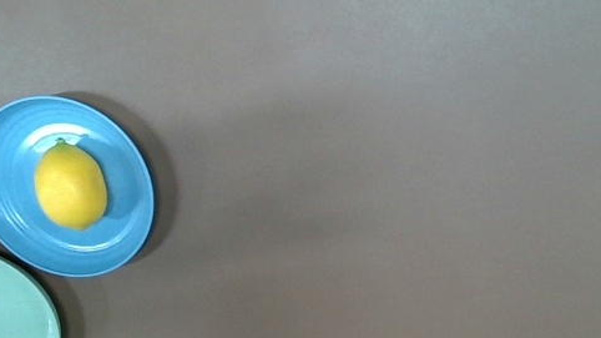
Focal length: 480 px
**Question:** In a smallest-to-largest lineup, would putting the lemon @ x=70, y=186 after the blue plate @ x=3, y=151 be a mistake?
**Answer:** yes

**Question:** To move the blue plate @ x=3, y=151 toward the frame edge it is already nearest, should the wrist yaw left or right?
**Answer:** right

**Question:** Is the lemon @ x=70, y=186 more likely than the blue plate @ x=3, y=151 to fit entirely within the robot hand?
**Answer:** yes

